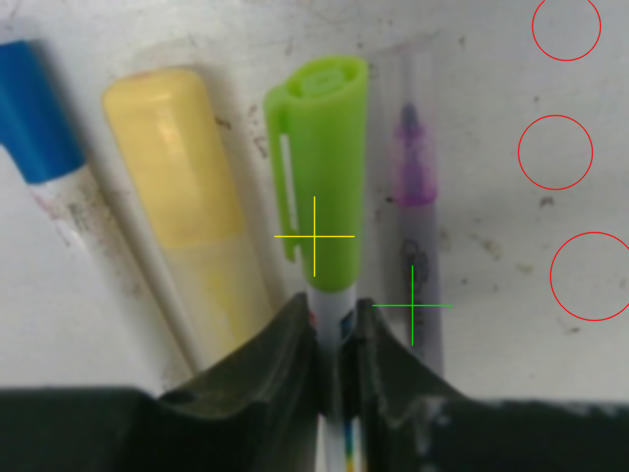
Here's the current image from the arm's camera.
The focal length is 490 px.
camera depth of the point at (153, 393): 161 mm
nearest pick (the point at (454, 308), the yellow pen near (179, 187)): the yellow pen near (179, 187)
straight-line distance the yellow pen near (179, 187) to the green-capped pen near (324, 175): 59 mm
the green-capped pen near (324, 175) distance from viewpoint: 73 mm
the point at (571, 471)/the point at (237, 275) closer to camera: the point at (571, 471)
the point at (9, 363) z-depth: 173 mm
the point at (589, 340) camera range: 159 mm
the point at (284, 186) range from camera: 86 mm
